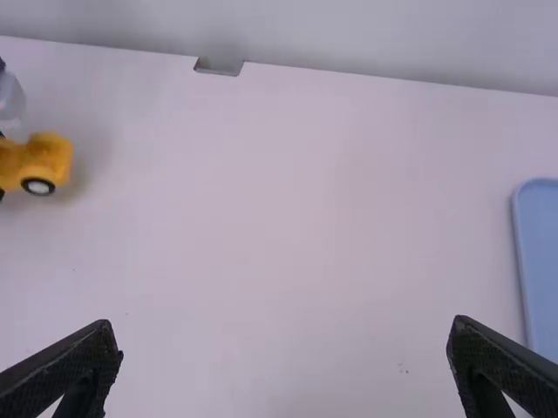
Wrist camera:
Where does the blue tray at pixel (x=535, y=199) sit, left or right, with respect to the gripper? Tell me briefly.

To grasp the blue tray at pixel (x=535, y=199), the jaws have to slide right.

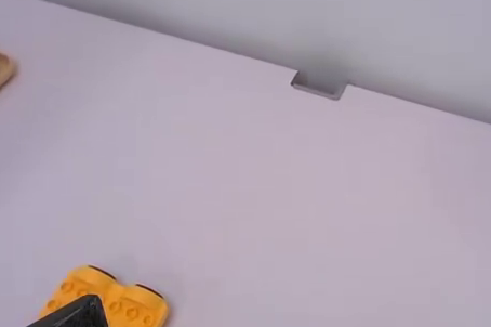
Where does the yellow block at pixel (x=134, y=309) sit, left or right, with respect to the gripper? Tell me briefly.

To grasp the yellow block at pixel (x=134, y=309), the jaws have to slide left.

